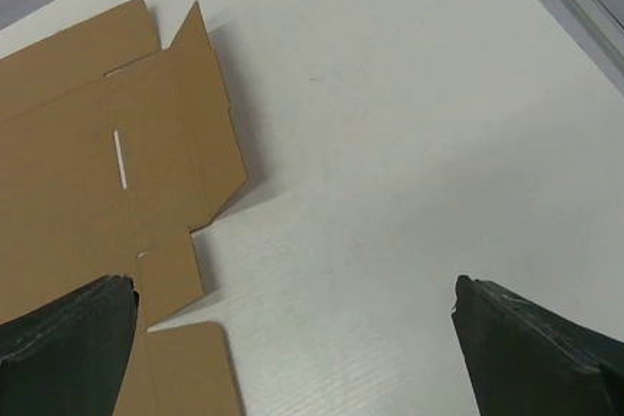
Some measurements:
How much approach distance remains between the fingertips and the plain brown cardboard paper box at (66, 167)? No need to be exact.
Answer:
The fingertips would draw level with the plain brown cardboard paper box after a forward move of 9 inches.
need to line the fingers up with the narrow slit at (118, 147), which way, left or right?
Answer:
The narrow slit at (118, 147) lies to the gripper's left.
Along the line the hand is pointing, how far ahead of the fingertips does the narrow slit at (118, 147) lie? No need to be exact.
Answer:
Measured along the approach axis, the fingertips are short of the narrow slit at (118, 147) by 10 inches.
You're trying to reach the plain brown cardboard paper box. Move left or right?
Answer:
To bring the tool in line with the plain brown cardboard paper box, nudge it left.
